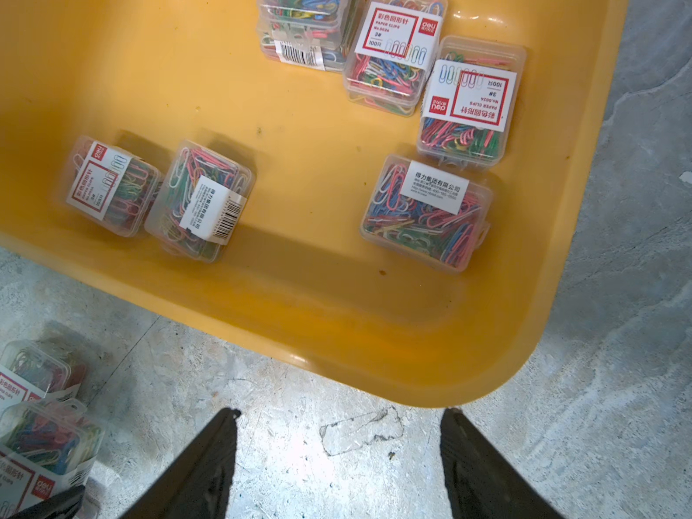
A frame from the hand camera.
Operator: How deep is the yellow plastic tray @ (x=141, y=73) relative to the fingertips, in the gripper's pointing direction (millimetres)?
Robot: 215 mm.
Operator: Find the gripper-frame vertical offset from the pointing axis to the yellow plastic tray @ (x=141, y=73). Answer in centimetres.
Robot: 10.7 cm up.
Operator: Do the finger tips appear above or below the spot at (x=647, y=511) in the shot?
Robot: Above.
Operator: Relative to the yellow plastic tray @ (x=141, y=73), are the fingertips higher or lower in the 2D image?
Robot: Lower.
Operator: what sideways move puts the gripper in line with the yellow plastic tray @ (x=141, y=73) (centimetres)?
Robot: 16.0 cm left.
